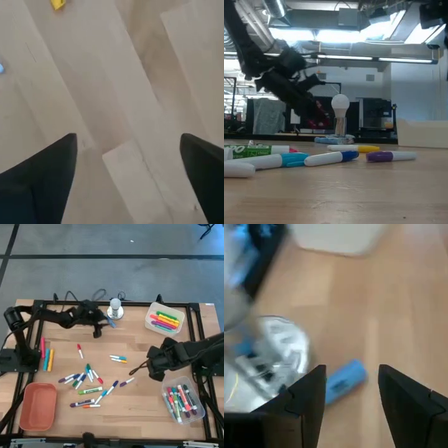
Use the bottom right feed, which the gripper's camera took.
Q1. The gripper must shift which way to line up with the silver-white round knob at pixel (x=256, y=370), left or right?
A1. Left

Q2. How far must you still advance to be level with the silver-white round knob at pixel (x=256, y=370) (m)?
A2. 0.047 m

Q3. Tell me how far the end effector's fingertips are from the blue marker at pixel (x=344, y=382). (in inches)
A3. 2.1 in

